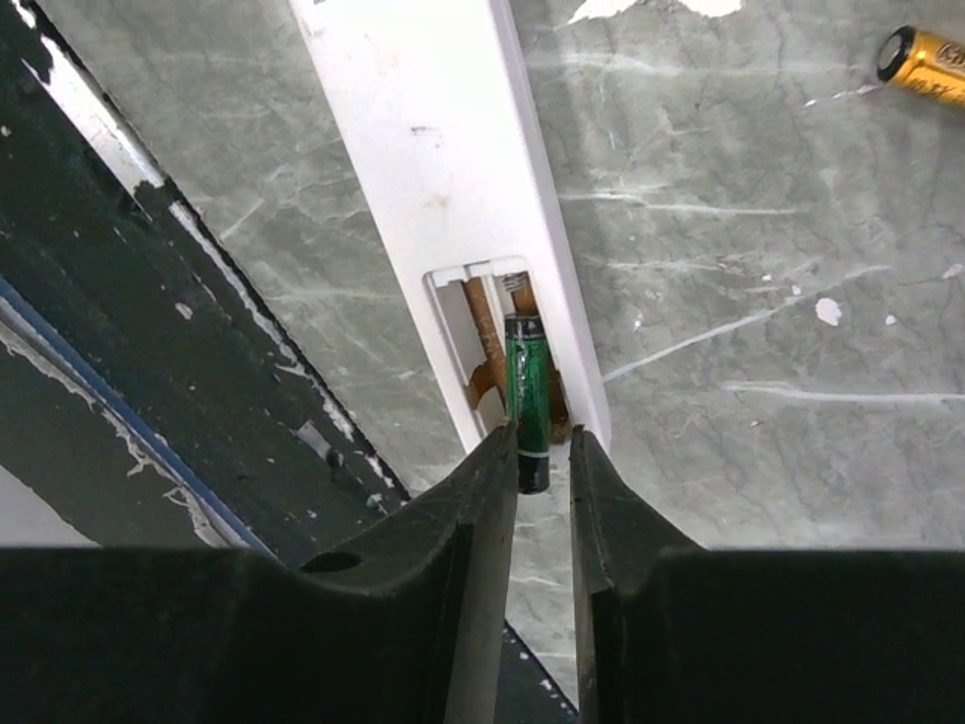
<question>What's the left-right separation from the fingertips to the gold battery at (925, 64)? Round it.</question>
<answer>0.07 m right.</answer>
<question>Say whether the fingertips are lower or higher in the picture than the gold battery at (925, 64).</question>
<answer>Lower.</answer>
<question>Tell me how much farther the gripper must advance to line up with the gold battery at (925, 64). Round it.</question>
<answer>Approximately 0.04 m.</answer>
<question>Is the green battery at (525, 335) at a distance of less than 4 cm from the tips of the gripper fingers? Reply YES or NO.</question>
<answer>YES.</answer>
